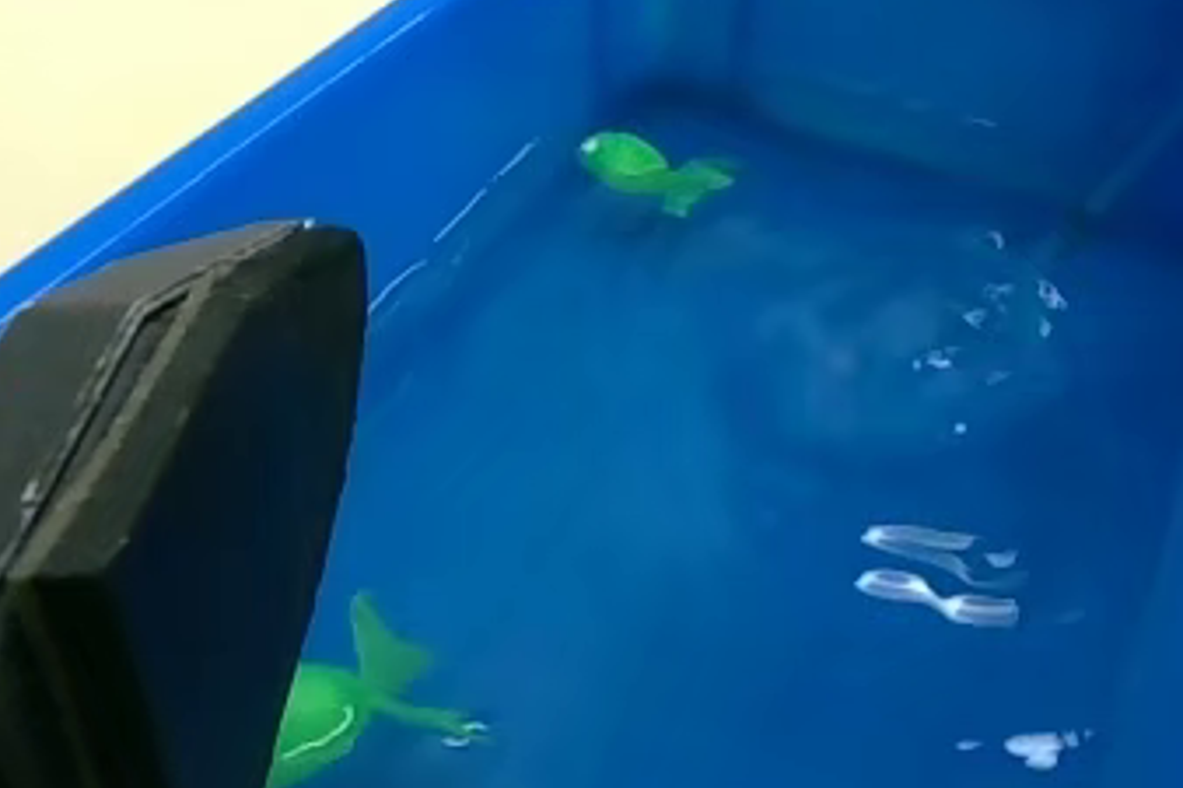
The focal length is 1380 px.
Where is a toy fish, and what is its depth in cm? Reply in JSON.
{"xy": [628, 166], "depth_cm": 34.9}
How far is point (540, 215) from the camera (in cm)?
33.5
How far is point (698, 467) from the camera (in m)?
0.276
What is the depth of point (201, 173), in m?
0.222
